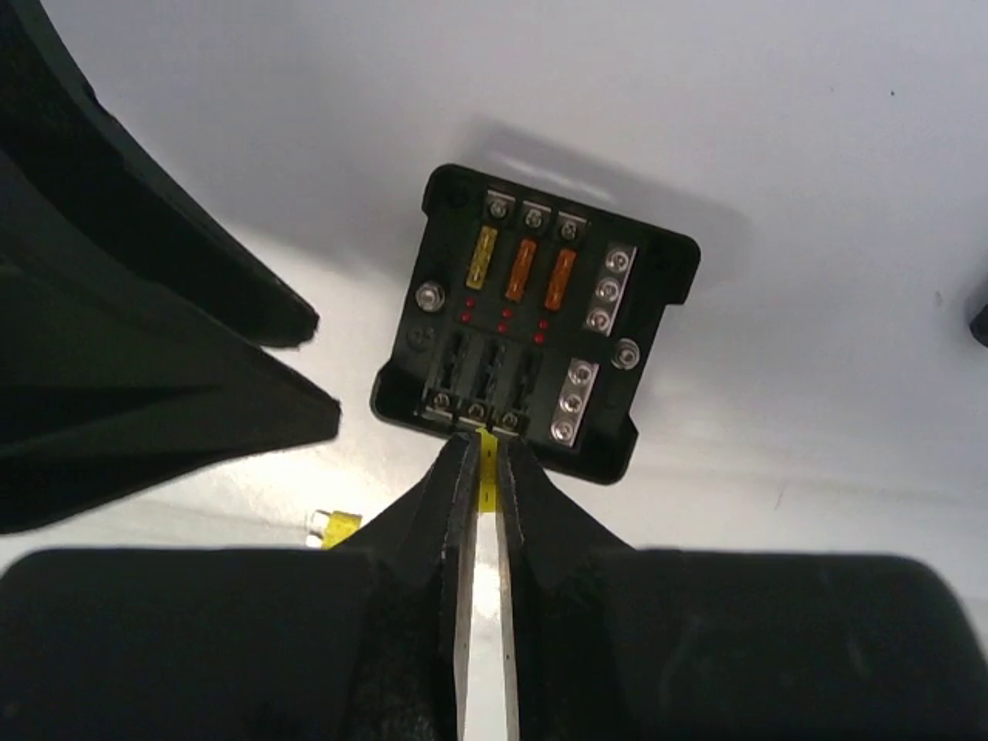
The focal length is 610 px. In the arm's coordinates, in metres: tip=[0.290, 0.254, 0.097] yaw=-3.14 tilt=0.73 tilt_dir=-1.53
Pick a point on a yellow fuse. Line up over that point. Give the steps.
Yellow fuse: pixel (488, 235)
Where the gripper would land: (487, 403)
Error right in the image: about 0.001 m
Error up in the image: about 0.055 m
Image right, in the arm's axes = (cos(yaw), sin(yaw)) = (cos(-3.14), sin(-3.14)) = (-1.000, -0.002)
Image up, in the arm's axes = (-sin(yaw), cos(yaw)) = (0.002, -1.000)
Move = error right * image right + error up * image up = 0.001 * (-1.000, -0.002) + 0.055 * (0.002, -1.000) = (-0.001, -0.055) m
Goal = tip + move = (0.290, 0.254) + (-0.001, -0.055) = (0.289, 0.199) m
Length of the move = sqrt((-0.001)^2 + (-0.055)^2) = 0.055 m
Lined up already (within 0.02 m)? 0.055 >= 0.02, so no
